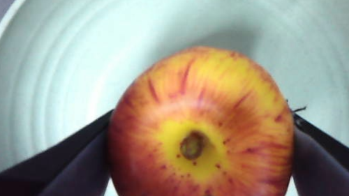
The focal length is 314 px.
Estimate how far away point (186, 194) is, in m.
0.10
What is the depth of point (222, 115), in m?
0.10
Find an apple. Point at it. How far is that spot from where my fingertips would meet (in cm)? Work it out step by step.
Where the fingertips would meet: pixel (202, 118), depth ≈ 13.4 cm
Apple: pixel (201, 149), depth ≈ 9.9 cm
Ahead = object depth - fingertip depth = 9.9 - 13.4 = -3.5 cm
Right of the fingertips ≈ 0.0 cm
Down from the fingertips ≈ 0.3 cm
Distance = sqrt(ahead^2 + right^2 + down^2) = sqrt((-3.5)^2 + 0.0^2 + 0.3^2) = 3.5 cm
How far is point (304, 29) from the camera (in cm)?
16.4
